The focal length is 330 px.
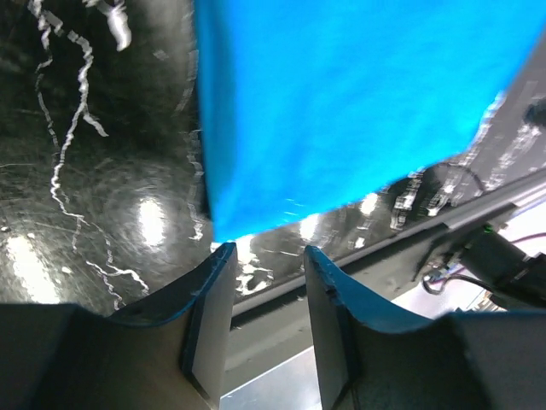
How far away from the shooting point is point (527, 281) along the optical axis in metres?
0.383

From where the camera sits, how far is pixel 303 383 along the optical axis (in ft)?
1.633

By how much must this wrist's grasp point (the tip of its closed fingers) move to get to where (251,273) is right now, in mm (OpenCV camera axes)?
(-14, 27, 84)

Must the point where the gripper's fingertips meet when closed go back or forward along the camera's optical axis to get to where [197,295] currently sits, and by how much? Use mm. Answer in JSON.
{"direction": "back", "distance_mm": 64}

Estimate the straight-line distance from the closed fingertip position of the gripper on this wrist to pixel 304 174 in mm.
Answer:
55

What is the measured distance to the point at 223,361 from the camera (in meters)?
0.112

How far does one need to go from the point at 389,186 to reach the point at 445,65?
95 mm

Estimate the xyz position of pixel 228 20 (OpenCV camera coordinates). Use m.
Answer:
(-0.016, -0.065, 0.113)

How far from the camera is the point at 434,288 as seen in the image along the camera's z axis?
1.687 ft

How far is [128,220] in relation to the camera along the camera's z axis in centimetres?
15.0

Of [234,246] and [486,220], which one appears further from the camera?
[486,220]

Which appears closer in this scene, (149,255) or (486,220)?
(149,255)

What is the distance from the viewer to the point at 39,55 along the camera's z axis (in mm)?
97

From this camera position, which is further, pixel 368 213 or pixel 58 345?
pixel 368 213

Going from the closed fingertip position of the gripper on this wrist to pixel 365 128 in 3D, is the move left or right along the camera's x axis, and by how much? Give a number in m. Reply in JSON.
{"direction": "right", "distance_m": 0.054}

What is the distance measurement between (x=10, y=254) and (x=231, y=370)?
0.239 metres

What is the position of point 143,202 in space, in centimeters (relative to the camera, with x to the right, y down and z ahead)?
(-5.8, -0.3, 14.8)

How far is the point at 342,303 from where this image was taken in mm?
81

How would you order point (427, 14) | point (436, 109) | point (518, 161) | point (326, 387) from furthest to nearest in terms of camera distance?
point (518, 161) → point (436, 109) → point (427, 14) → point (326, 387)

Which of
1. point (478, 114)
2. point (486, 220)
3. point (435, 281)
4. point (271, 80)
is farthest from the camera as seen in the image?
point (435, 281)

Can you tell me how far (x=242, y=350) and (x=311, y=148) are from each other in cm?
21.1

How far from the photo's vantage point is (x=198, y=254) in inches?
7.49

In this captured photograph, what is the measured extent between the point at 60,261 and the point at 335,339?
129 millimetres

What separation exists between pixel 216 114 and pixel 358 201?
0.145 metres

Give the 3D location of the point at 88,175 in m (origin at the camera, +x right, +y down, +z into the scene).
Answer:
(-0.071, -0.013, 0.127)

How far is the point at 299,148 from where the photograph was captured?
17.0 cm

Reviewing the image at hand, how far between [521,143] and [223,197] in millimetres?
357
